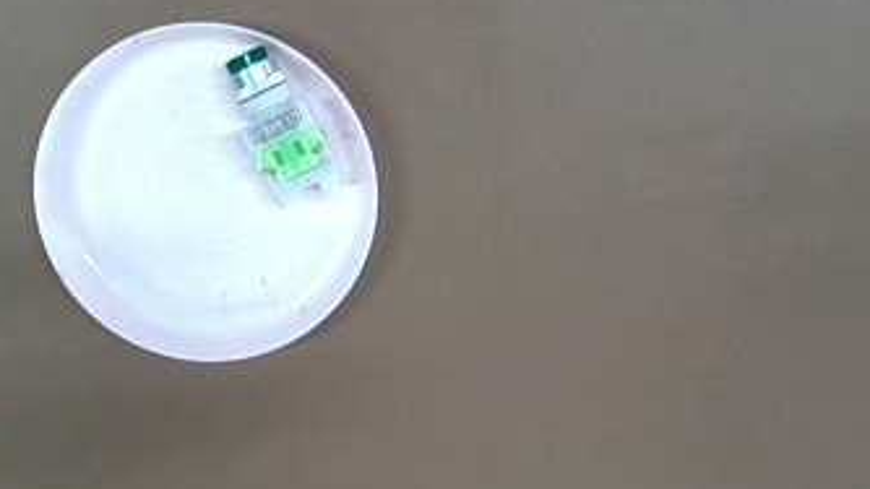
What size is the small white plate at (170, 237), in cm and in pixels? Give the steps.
Physical size: about 18.4 cm
Edges: (35, 192), (376, 192)
Size in the image = 376 - 35 = 341 px
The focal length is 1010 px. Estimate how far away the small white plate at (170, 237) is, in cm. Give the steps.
Depth = focal length * physical size / size in the image = 1010 * 18.4 / 341 = 54.5 cm
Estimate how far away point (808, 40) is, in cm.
54.4
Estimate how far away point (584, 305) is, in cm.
56.9
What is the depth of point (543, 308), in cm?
56.9
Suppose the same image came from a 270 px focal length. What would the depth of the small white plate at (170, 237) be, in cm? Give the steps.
Depth = focal length * physical size / size in the image = 270 * 18.4 / 341 = 14.6 cm
